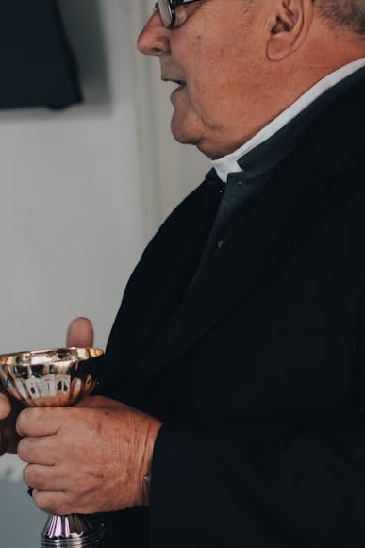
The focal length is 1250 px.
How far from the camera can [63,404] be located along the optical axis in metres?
1.38

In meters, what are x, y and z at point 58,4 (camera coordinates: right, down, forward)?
(-0.28, -0.60, 2.78)

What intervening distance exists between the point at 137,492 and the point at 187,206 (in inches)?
21.4

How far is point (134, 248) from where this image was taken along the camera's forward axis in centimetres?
272

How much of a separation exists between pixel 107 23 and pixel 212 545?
167 centimetres

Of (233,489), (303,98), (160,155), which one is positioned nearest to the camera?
(233,489)

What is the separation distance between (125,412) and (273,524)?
0.67 ft

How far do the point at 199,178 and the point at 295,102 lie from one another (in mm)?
928

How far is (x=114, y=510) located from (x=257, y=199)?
0.40 meters

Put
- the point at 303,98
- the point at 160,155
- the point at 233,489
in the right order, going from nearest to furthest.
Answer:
the point at 233,489
the point at 303,98
the point at 160,155

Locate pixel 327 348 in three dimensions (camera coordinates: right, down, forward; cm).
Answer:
(16, 8, 139)

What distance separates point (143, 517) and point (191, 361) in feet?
0.79

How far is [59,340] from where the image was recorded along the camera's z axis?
285 centimetres

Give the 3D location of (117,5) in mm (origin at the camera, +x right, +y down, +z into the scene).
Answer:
(-142, -583, 2724)

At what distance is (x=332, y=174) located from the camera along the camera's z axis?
145 centimetres

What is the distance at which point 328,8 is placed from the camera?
153 cm

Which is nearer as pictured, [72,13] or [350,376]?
[350,376]

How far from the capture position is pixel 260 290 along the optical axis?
1449 millimetres

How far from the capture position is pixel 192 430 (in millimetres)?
1346

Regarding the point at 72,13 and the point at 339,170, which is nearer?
the point at 339,170

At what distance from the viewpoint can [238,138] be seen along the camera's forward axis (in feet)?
5.18

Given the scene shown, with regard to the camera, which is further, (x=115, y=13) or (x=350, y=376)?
(x=115, y=13)

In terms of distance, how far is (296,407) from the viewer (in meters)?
1.41
